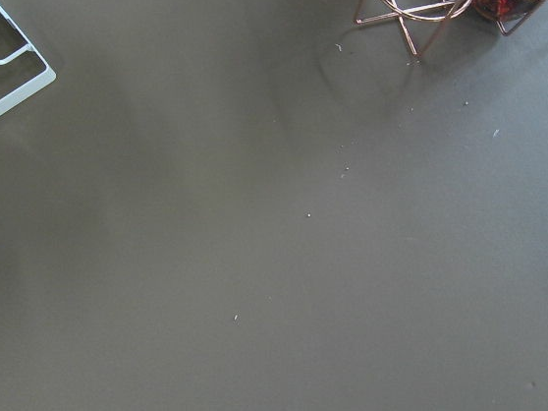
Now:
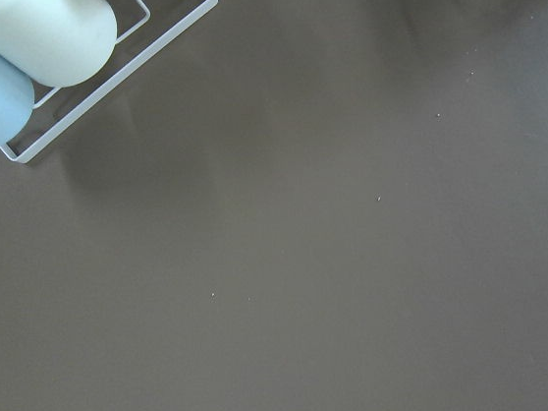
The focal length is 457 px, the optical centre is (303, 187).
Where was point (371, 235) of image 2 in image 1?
[225, 362]
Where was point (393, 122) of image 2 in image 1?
[257, 222]
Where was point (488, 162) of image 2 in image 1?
[365, 270]
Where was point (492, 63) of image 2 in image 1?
[370, 157]
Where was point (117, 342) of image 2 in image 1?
out of view
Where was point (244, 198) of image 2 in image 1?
[65, 317]
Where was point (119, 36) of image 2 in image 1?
out of view
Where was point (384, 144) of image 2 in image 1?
[245, 248]
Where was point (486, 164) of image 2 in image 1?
[363, 273]
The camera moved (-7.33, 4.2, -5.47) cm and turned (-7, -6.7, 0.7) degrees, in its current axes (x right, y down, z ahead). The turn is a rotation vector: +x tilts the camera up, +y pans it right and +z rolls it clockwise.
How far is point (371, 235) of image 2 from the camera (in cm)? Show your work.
Same point in image 1: (225, 362)
Lens distortion: small
With the camera's turn undone = (225, 362) rotated by (7, 6.7, -0.7) degrees = (283, 299)
Shift in x = 283 - 371 = -88 px
Pixels from centre = 283 - 303 = -20 px
Depth = (focal length · move right - pixels from centre · move ahead) / shift = (457 · (-7.33) - (-20) · (-5.47)) / (-88) = (-3349.81 - 109.4) / (-88) = -3459.21 / (-88) = 39.3 cm
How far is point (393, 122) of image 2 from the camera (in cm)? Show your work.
Same point in image 1: (257, 222)
Lens distortion: small
With the camera's turn undone = (257, 222) rotated by (7, 6.7, -0.7) degrees = (311, 166)
Shift in x = 311 - 393 = -82 px
Pixels from centre = 311 - 303 = 8 px
Depth = (focal length · move right - pixels from centre · move ahead) / shift = (457 · (-7.33) - 8 · (-5.47)) / (-82) = (-3349.81 - (-43.76)) / (-82) = -3306.05 / (-82) = 40.3 cm
